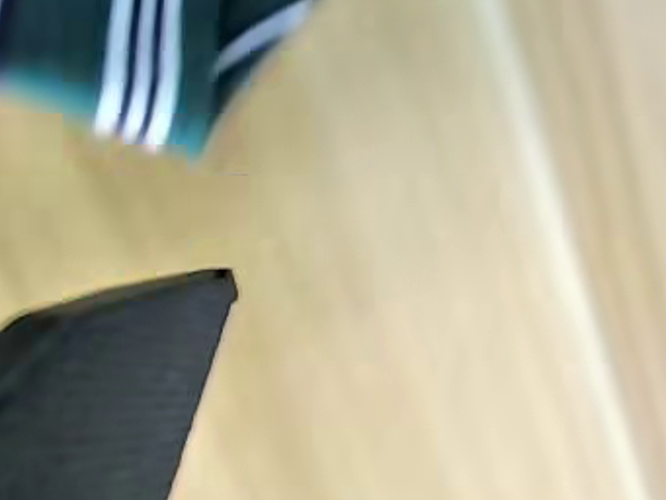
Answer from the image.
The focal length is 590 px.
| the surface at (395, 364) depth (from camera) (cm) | 15.4 |
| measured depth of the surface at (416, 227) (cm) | 15.8 |
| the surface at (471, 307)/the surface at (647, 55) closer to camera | surface at (471, 307) |
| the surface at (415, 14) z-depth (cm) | 15.8 |
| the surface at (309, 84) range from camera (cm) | 14.4 |
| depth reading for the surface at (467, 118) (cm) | 16.7 |
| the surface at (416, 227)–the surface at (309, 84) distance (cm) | 4.6 |
